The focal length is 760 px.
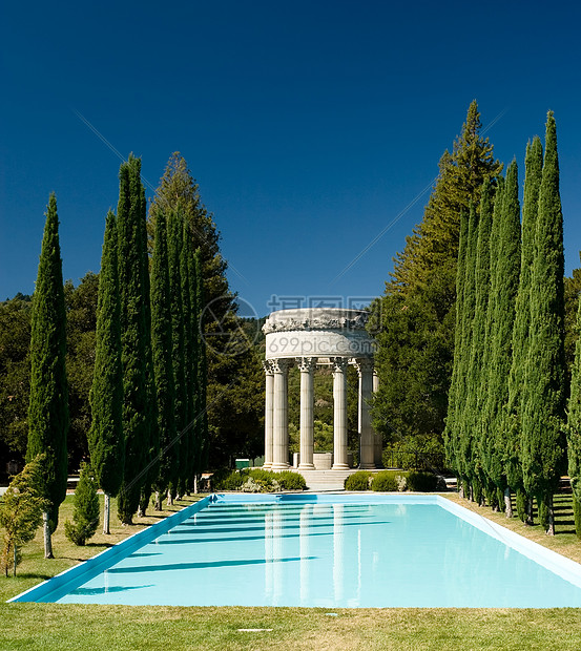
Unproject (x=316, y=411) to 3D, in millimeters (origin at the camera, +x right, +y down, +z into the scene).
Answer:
(2472, 8060, 71188)

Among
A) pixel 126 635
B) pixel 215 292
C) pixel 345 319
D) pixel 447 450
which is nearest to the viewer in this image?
pixel 126 635

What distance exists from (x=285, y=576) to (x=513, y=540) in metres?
7.96

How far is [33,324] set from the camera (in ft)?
57.9

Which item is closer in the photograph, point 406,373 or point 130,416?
point 130,416

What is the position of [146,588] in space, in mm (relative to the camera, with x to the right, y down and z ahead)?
(-2838, 5190, 14914)

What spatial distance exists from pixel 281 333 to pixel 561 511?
21668 millimetres

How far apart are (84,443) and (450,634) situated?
1552 inches

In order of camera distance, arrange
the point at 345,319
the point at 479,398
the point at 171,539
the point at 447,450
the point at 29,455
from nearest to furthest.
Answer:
the point at 29,455 < the point at 171,539 < the point at 479,398 < the point at 447,450 < the point at 345,319

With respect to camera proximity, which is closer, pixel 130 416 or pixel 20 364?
pixel 130 416

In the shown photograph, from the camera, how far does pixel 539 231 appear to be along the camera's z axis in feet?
69.0

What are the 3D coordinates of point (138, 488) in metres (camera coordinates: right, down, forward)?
(-4.88, 5.23, 24.20)

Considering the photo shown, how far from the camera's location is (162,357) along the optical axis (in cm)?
2980

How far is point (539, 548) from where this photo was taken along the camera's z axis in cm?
1855

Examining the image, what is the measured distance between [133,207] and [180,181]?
123ft

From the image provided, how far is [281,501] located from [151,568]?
1951 cm

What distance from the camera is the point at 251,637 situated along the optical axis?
1027 centimetres

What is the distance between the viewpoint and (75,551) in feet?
59.5

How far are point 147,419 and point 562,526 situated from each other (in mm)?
13190

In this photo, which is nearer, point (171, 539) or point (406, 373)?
point (171, 539)

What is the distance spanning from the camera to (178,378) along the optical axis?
107ft

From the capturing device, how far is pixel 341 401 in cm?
4431

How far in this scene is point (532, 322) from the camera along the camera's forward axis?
20984 millimetres
